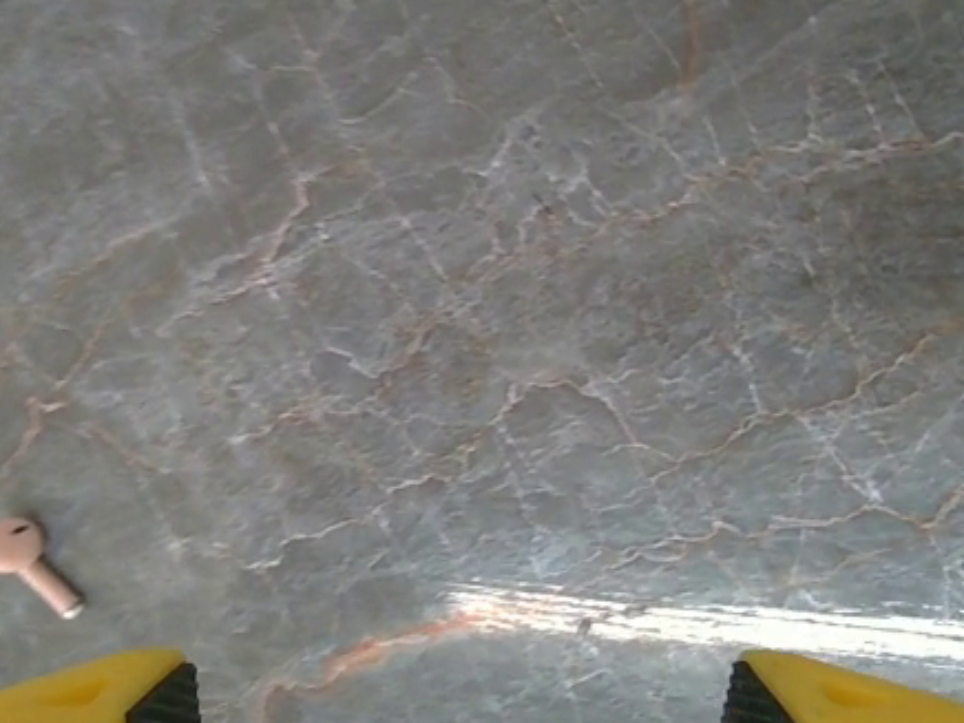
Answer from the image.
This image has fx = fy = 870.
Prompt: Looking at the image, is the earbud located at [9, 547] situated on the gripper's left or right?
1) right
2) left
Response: 2

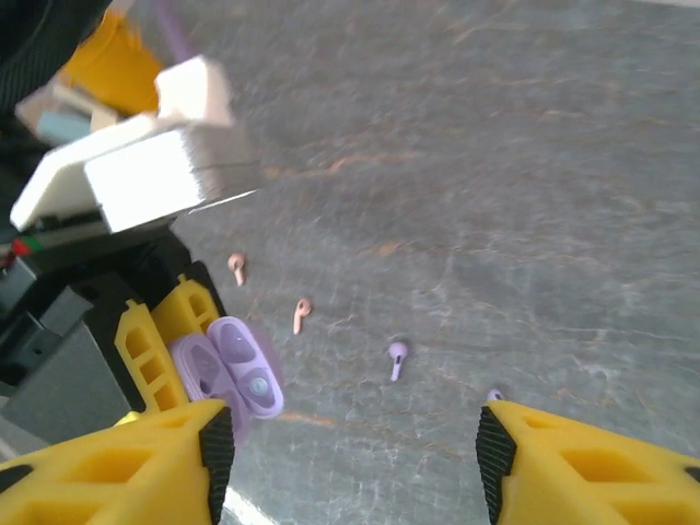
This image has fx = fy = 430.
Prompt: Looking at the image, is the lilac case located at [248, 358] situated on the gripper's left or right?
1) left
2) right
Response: 1

